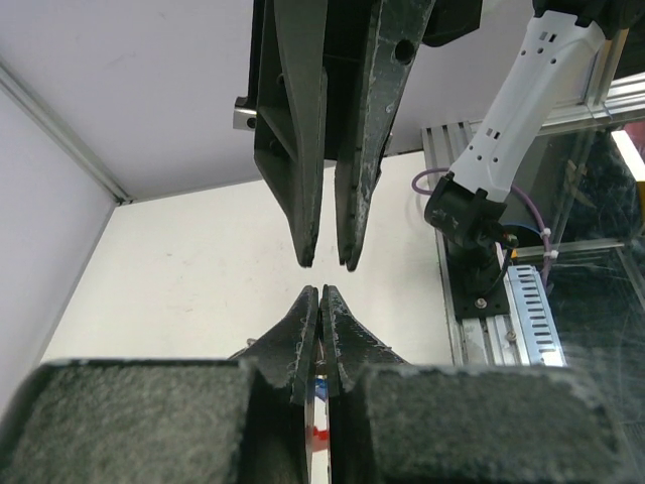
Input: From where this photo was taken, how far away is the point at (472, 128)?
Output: 74.1 centimetres
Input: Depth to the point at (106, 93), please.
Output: 73.7 centimetres
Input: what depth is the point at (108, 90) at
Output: 73.1 centimetres
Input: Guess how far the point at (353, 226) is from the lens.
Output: 13.7 centimetres
